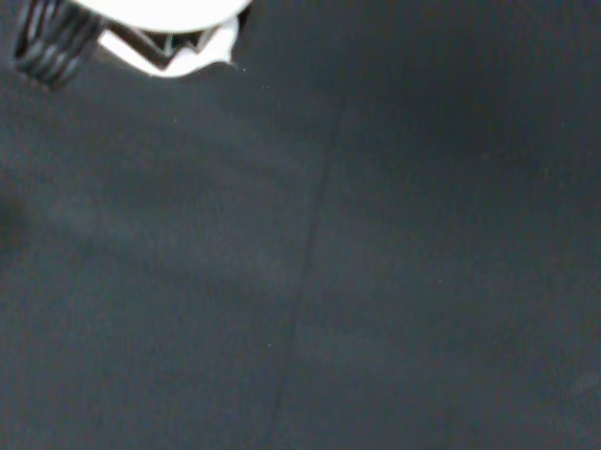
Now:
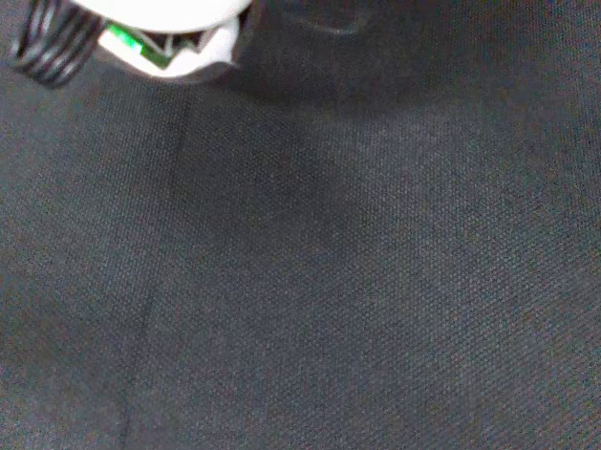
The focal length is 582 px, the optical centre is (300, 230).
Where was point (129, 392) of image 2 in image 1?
[294, 315]
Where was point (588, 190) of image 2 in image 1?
[432, 285]
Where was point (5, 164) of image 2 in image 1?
[254, 230]
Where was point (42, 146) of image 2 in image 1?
[266, 227]
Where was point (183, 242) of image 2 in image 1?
[311, 272]
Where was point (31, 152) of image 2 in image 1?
[262, 228]
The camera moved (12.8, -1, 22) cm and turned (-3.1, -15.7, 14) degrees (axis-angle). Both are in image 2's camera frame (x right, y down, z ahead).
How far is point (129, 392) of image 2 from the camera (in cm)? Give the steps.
In image 1: (294, 315)
Lens distortion: small
Corrected for the turn = (294, 315) rotated by (3.1, 15.7, -14) degrees = (473, 265)
Parallax in x = 473 − 129 = 344 px
Pixels from centre = 473 − 300 = 173 px
Depth = (focal length × move right − pixels from centre × move ahead) / parallax = (582 × 12.8 − 173 × 22) / 344 = (7449.6 − 3806) / 344 = 3643.6 / 344 = 10.6 cm
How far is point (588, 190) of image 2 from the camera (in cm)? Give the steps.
In image 1: (432, 285)
Lens distortion: small
Corrected for the turn = (432, 285) rotated by (3.1, 15.7, -14) degrees = (620, 200)
Parallax in x = 620 − 588 = 32 px
Pixels from centre = 620 − 300 = 320 px
Depth = (focal length × move right − pixels from centre × move ahead) / parallax = (582 × 12.8 − 320 × 22) / 32 = (7449.6 − 7040) / 32 = 409.6 / 32 = 12.8 cm
